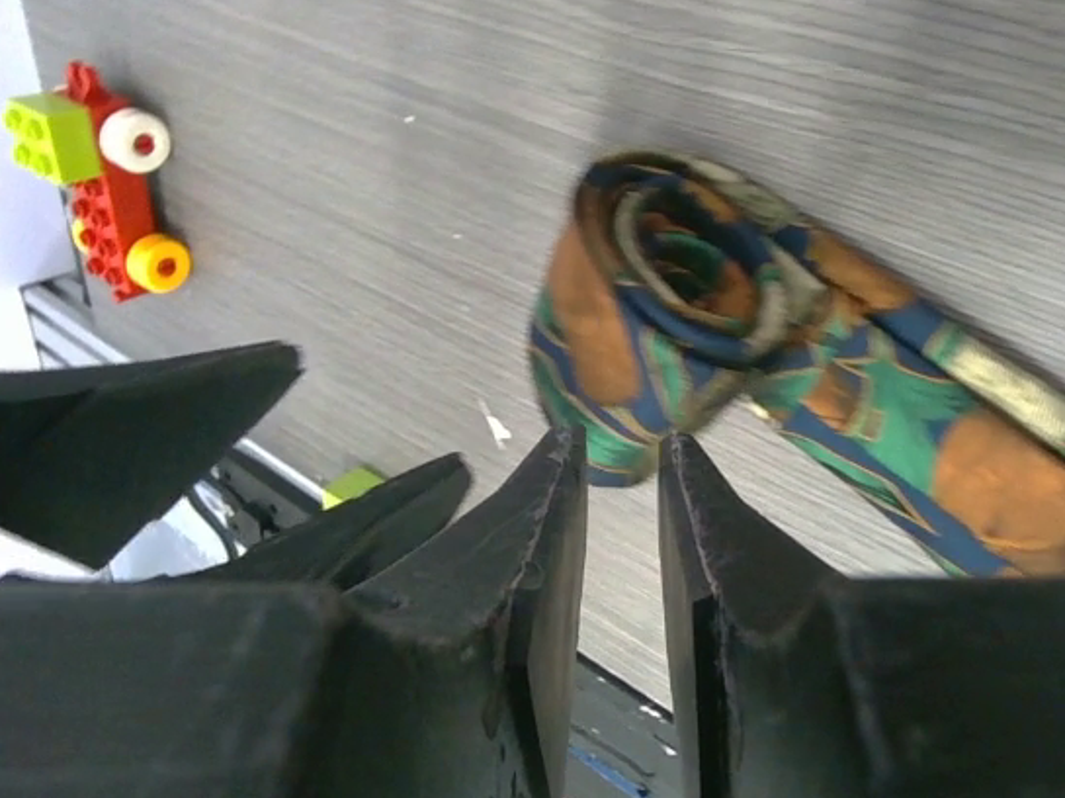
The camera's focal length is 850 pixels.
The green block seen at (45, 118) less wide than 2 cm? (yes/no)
no
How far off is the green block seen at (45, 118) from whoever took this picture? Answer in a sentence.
Looking through the camera, the green block seen at (45, 118) is about 36.1 cm away.
